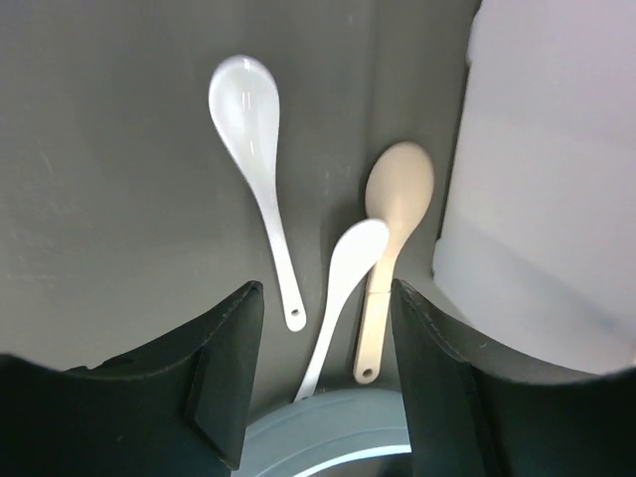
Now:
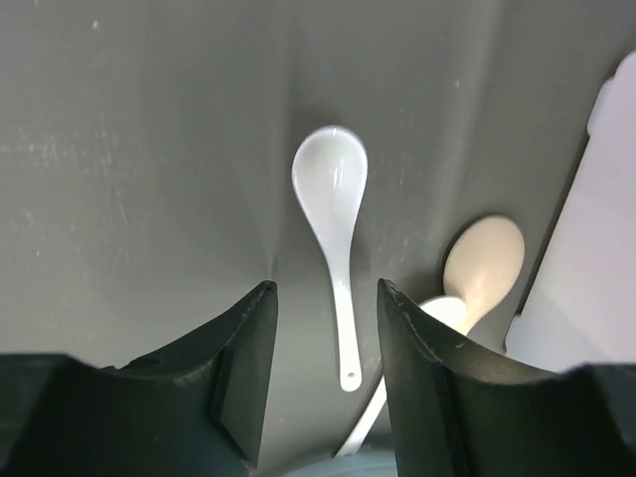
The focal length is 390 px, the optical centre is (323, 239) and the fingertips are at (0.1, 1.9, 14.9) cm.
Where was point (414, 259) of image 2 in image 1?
[337, 190]
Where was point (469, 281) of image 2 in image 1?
[389, 207]
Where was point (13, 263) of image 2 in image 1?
out of view
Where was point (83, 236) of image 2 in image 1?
[7, 191]
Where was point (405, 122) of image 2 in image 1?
[310, 56]
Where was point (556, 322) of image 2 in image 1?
[476, 242]
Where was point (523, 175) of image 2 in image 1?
[421, 103]
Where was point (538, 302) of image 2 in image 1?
[454, 224]
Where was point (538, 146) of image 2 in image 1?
[429, 76]
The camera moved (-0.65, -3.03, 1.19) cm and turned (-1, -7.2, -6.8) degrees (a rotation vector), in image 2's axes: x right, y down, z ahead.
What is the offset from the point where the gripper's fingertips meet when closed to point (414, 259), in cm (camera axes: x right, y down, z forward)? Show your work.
Same point in image 1: (337, 190)
Lens distortion: small
With the camera's turn undone = (337, 190) rotated by (1, 7.2, 6.8) degrees = (393, 187)
Disparity in y = 187 - 259 = -72 px
Pixels from centre = 187 - 239 = -52 px
Depth = (focal length · move down - pixels from centre · move ahead) / disparity = (390 · (-3.03) - (-52) · 1.19) / (-72) = (-1181.7 - (-61.88)) / (-72) = -1119.82 / (-72) = 15.6 cm
Right of the camera = (x - centre x) · depth / focal length = (414 - 323) · 15.6 / 390 = 3.6 cm
Down from the camera = (y - centre y) · depth / focal length = (259 - 239) · 15.6 / 390 = 0.8 cm
From the fingertips = (right, down, depth) - fingertips = (3.6, 0.8, 15.6) - (0.1, 1.9, 14.9) = (3.5, -1.1, 0.7) cm
Between the fingers? maybe
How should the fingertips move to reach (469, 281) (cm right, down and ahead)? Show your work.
Same point in image 1: (389, 207)
Lens distortion: small
With the camera's turn undone = (389, 207) rotated by (1, 7.2, 6.8) degrees = (445, 210)
Disparity in y = 210 - 281 = -71 px
Pixels from centre = 210 - 239 = -29 px
Depth = (focal length · move down - pixels from centre · move ahead) / disparity = (390 · (-3.03) - (-29) · 1.19) / (-71) = (-1181.7 - (-34.51)) / (-71) = -1147.19 / (-71) = 16.2 cm
Right of the camera = (x - centre x) · depth / focal length = (469 - 323) · 16.2 / 390 = 6.1 cm
Down from the camera = (y - centre y) · depth / focal length = (281 - 239) · 16.2 / 390 = 1.7 cm
From the fingertips = (right, down, depth) - fingertips = (6.1, 1.7, 16.2) - (0.1, 1.9, 14.9) = (6.0, -0.2, 1.3) cm
Between the fingers? no
